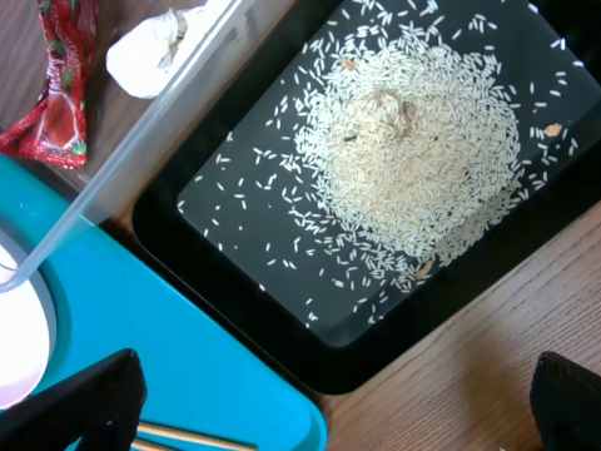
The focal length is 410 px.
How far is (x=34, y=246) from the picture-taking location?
32.4cm

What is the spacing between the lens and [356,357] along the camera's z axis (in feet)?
0.97

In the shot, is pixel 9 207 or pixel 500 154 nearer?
pixel 500 154

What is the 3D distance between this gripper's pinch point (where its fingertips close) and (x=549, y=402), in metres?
0.05

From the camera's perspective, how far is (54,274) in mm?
330

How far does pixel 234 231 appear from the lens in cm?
29.2

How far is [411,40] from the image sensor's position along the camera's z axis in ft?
0.76

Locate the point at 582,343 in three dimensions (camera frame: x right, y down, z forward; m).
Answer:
(0.205, 0.086, 0.277)

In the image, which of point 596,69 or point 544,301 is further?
point 544,301

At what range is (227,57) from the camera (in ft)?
0.81

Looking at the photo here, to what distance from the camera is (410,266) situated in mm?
278

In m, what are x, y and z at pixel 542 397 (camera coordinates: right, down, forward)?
(0.054, 0.039, 0.086)

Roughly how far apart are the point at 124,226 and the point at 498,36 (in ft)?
0.91

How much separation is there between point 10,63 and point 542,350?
0.42 metres

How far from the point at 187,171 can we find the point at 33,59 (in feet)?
0.40

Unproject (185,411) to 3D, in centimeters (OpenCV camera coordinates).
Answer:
(-9.7, 15.8, 35.5)

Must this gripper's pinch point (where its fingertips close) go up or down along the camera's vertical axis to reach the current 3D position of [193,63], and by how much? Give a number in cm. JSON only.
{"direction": "up", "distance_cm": 10.0}

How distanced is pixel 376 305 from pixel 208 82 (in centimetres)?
18.8

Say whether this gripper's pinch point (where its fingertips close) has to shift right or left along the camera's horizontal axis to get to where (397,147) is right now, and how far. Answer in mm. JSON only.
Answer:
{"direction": "right", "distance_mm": 53}

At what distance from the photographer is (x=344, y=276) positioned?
0.29 metres

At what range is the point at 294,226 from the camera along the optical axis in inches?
11.13

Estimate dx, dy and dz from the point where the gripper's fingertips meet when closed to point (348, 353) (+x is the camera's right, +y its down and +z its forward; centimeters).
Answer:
(2.9, 6.2, 21.0)

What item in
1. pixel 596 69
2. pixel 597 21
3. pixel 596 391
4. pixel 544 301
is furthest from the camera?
pixel 544 301

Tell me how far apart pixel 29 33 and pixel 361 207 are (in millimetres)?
241

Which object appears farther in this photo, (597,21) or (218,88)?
(218,88)

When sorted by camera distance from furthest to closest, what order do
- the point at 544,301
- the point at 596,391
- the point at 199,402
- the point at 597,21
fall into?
the point at 199,402, the point at 544,301, the point at 597,21, the point at 596,391

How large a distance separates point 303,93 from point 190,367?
0.23 m
